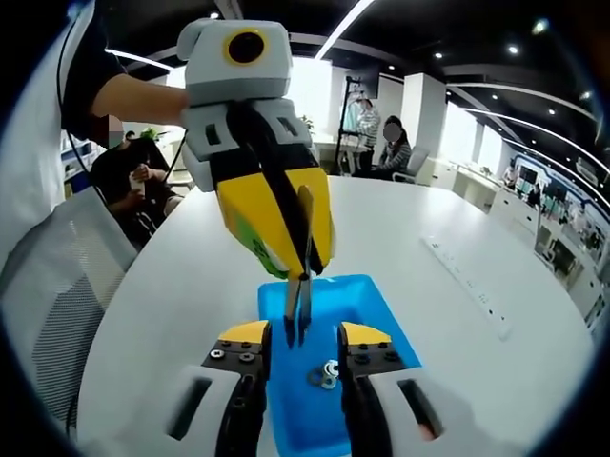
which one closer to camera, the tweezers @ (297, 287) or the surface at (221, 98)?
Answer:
the tweezers @ (297, 287)
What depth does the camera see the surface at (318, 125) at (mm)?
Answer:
3592mm
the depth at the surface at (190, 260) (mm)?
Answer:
282mm
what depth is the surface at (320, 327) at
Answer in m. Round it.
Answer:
0.21m
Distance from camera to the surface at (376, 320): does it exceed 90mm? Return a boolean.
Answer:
true
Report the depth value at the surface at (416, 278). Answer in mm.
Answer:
289mm
